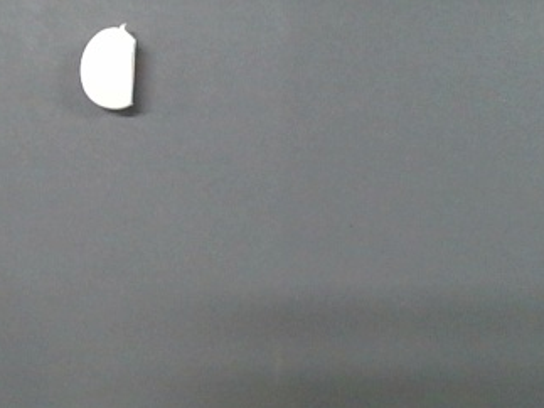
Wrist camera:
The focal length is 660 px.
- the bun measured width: 5 cm.
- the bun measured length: 6 cm.
